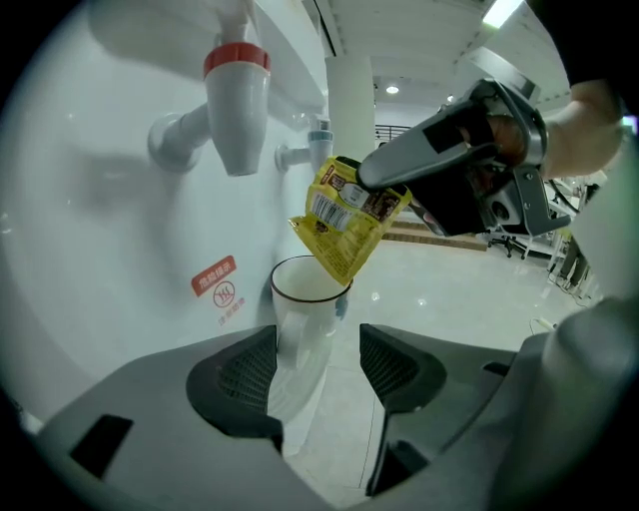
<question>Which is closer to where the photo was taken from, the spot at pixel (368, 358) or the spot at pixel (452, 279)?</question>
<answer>The spot at pixel (368, 358)</answer>
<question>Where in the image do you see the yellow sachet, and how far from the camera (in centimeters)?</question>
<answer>(343, 225), 12.6 centimeters</answer>
